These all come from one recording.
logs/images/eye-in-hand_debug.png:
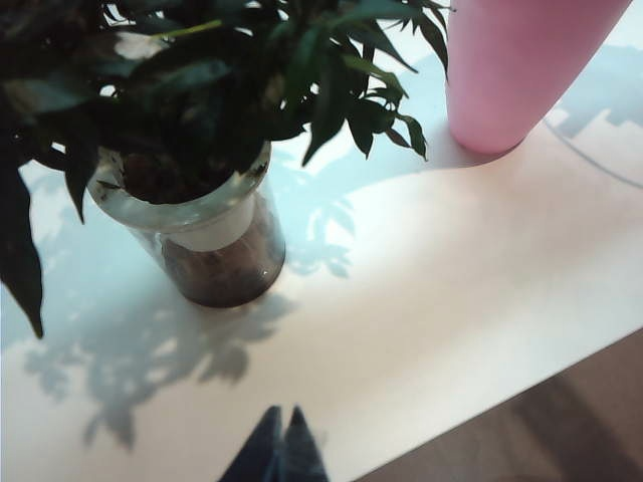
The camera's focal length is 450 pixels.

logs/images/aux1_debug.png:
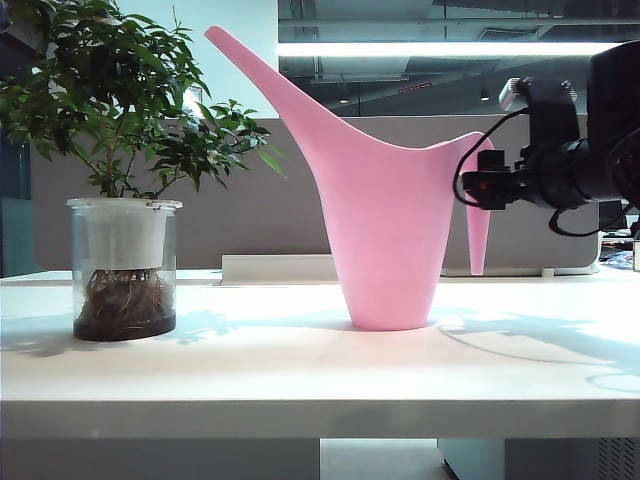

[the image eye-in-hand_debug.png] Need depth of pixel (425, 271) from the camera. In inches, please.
15.0 inches.
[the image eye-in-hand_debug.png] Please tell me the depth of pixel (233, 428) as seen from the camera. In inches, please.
12.9 inches.
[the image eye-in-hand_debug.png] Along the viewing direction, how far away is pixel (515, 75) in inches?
12.6 inches.
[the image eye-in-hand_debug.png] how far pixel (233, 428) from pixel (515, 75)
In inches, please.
12.6 inches.
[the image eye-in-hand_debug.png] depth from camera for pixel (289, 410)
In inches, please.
13.1 inches.
